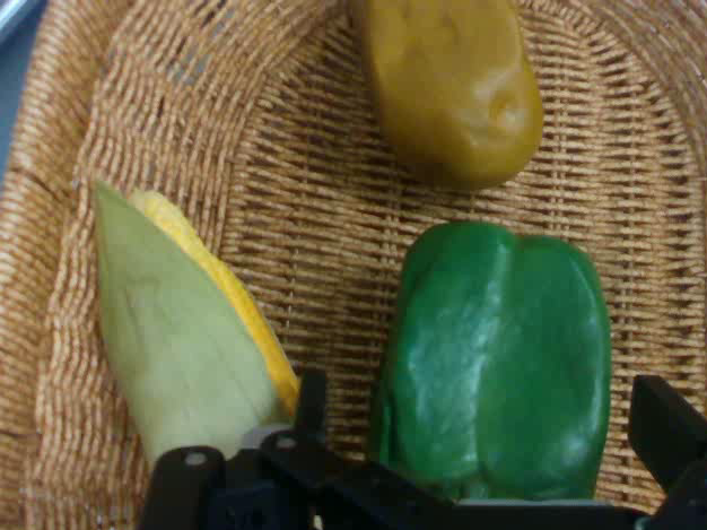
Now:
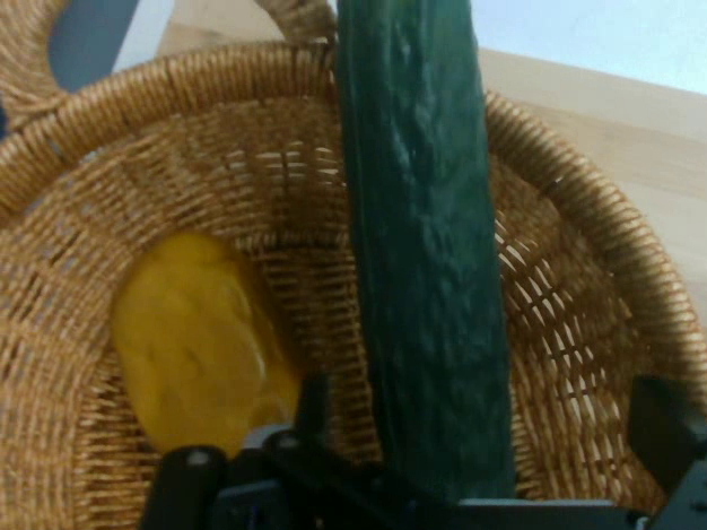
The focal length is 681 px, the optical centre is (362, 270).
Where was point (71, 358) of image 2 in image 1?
[268, 37]
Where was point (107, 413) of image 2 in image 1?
[287, 101]
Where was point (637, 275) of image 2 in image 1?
out of view
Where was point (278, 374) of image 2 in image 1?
[529, 71]
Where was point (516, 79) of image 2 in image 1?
out of view
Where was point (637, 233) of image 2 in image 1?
out of view
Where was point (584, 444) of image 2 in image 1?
out of view
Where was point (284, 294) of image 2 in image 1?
hidden
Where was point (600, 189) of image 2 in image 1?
out of view
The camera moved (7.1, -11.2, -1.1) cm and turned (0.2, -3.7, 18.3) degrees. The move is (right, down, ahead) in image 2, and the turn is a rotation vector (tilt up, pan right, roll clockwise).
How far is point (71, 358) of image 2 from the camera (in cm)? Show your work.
Same point in image 1: (268, 37)
Lens distortion: small
With the camera's turn undone = (268, 37) rotated by (-0.2, 3.7, -18.3) degrees = (245, 76)
Parallax in y = 76 − 358 = -282 px
Pixels from centre = 76 − 270 = -194 px
Depth = (focal length × move down − pixels from centre × move ahead) / parallax = (681 × (-11.2) − (-194) × (-1.1)) / (-282) = (-7627.2 − 213.4) / (-282) = -7840.6 / (-282) = 27.8 cm
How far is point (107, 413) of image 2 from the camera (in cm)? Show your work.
Same point in image 1: (287, 101)
Lens distortion: small
With the camera's turn undone = (287, 101) rotated by (-0.2, 3.7, -18.3) degrees = (282, 130)
Parallax in y = 130 − 413 = -283 px
Pixels from centre = 130 − 270 = -140 px
Depth = (focal length × move down − pixels from centre × move ahead) / parallax = (681 × (-11.2) − (-140) × (-1.1)) / (-283) = (-7627.2 − 154) / (-283) = -7781.2 / (-283) = 27.5 cm
